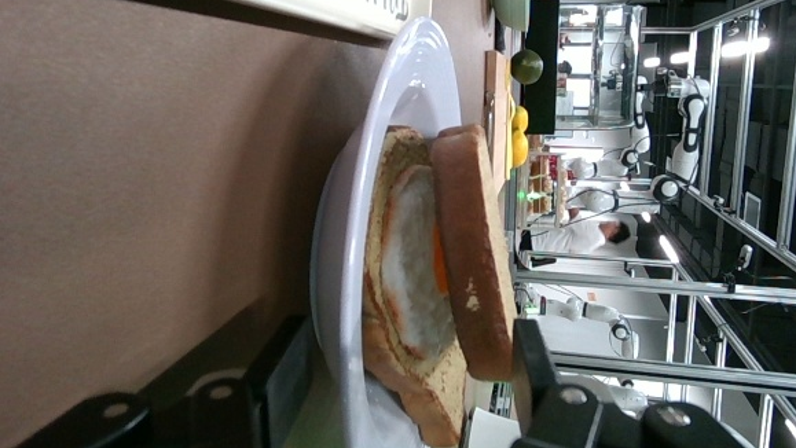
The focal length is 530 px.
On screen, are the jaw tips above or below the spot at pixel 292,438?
Above.
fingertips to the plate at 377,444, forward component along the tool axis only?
3.1 centimeters.
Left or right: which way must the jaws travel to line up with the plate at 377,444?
Left.
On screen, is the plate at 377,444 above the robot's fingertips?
No.
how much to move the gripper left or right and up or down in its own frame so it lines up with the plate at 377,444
Left 1.5 centimeters, down 4.8 centimeters.
